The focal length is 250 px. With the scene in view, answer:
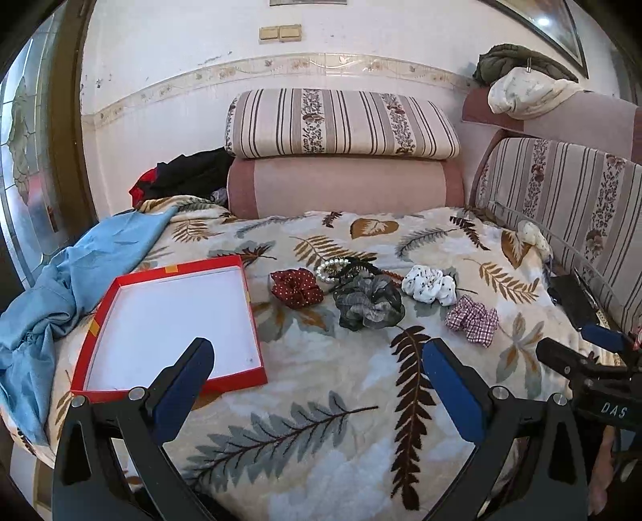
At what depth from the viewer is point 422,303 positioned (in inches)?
14.13

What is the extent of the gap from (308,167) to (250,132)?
0.205 m

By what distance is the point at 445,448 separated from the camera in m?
0.168

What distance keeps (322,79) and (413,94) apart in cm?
38.2

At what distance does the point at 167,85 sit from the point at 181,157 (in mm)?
386

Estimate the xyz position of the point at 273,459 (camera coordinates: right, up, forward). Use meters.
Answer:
(-0.041, -0.171, 0.170)

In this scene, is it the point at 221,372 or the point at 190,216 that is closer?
the point at 221,372

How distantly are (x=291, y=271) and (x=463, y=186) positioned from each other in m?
0.733

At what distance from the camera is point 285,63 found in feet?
2.344

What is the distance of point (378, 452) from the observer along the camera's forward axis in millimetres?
175

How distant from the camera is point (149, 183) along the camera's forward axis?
0.779m

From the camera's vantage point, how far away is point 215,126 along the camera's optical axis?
82.5 cm

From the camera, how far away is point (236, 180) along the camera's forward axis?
2.333 ft

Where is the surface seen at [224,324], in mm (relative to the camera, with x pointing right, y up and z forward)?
(-128, -76, 312)

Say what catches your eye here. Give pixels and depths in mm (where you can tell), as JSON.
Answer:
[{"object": "pink bolster", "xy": [345, 186], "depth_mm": 709}, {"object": "white dotted scrunchie", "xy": [428, 283], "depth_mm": 362}, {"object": "dark red scrunchie", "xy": [296, 287], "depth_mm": 361}, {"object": "pearl bracelet", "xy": [329, 269]}, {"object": "grey scrunchie", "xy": [369, 307], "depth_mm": 284}, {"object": "black hair clip", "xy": [357, 267], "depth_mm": 412}]

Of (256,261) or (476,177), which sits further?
(476,177)

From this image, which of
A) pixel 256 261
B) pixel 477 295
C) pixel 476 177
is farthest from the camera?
pixel 476 177

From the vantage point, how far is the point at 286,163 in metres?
0.687
